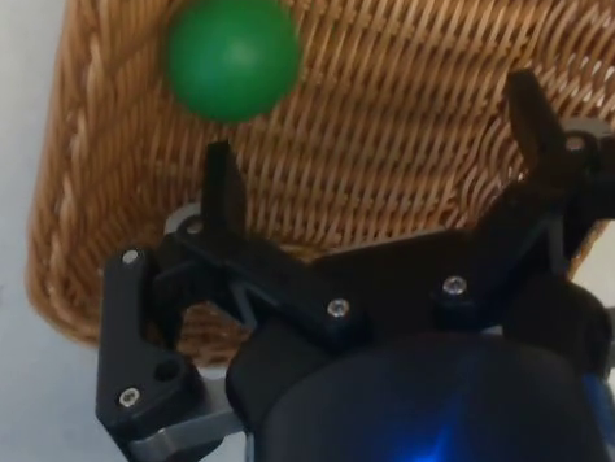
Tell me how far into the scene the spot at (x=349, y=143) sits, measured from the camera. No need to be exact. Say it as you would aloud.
thirty-one centimetres
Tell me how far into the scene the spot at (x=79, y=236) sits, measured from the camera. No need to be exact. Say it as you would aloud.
twenty-seven centimetres
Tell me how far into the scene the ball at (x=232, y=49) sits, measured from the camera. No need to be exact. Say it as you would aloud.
twenty-five centimetres
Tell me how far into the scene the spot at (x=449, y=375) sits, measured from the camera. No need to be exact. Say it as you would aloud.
twelve centimetres
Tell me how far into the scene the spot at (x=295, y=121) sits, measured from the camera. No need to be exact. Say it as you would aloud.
thirty centimetres
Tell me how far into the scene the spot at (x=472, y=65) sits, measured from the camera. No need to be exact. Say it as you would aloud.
thirty-one centimetres
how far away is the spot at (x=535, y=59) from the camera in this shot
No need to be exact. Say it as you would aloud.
thirty-one centimetres
